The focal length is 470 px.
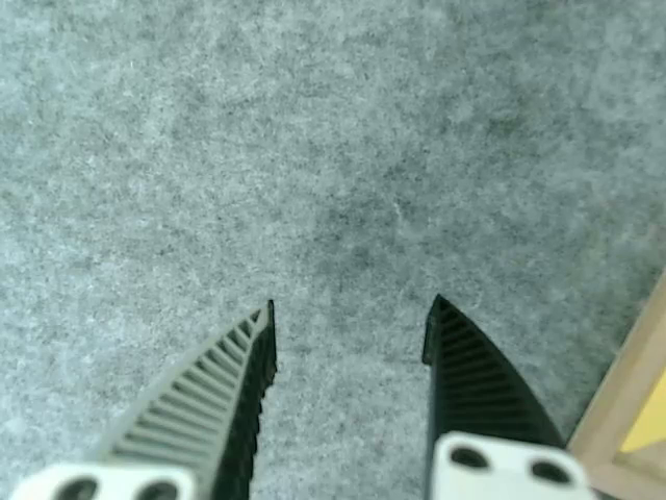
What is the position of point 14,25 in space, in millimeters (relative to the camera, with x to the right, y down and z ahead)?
(-94, -68, 138)

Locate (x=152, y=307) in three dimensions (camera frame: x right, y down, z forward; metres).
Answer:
(-0.057, 0.017, 0.149)

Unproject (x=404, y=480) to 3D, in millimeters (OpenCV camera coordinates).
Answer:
(24, 75, 157)

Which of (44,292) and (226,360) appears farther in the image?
(44,292)

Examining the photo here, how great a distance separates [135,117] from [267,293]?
0.216 feet

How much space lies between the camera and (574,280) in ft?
0.476

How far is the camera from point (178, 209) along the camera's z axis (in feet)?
0.473

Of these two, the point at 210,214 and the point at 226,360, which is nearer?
the point at 226,360

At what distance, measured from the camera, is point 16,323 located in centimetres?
15.1

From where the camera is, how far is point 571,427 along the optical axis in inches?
6.00

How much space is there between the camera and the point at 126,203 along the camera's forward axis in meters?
0.144

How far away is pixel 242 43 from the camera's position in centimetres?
13.7

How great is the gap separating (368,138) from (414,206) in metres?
0.025

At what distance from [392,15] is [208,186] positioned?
7.3 centimetres

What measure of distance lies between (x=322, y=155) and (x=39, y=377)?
0.116 metres

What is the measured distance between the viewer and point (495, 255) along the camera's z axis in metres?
0.144

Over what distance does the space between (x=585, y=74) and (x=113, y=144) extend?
14.0 cm

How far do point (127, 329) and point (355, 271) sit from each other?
0.075 m

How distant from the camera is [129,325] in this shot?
15.0cm

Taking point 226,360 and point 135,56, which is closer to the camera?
point 226,360

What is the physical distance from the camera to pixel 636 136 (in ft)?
0.453
